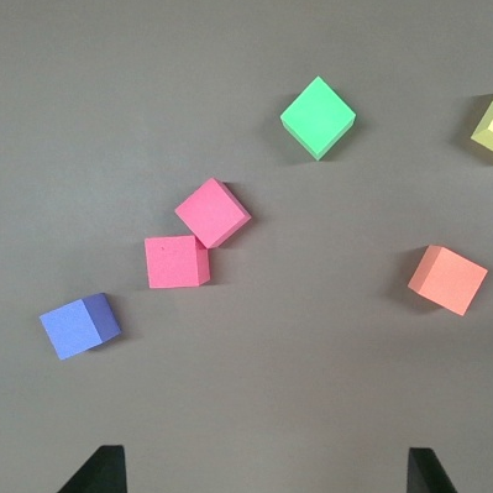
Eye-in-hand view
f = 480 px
### With fingertips that can travel 0.81 meters in a straight line, would the gripper fail to reach the pink block at column 211, row 211? Reply YES or NO.
NO

### Would the fingertips move past the orange block at column 447, row 277 with the gripper advancing 0.6 meters? Reply YES or NO.
YES

### If the pink block at column 211, row 211 stays put, which way does the orange block at column 447, row 277 go to reach it, right or left?
left

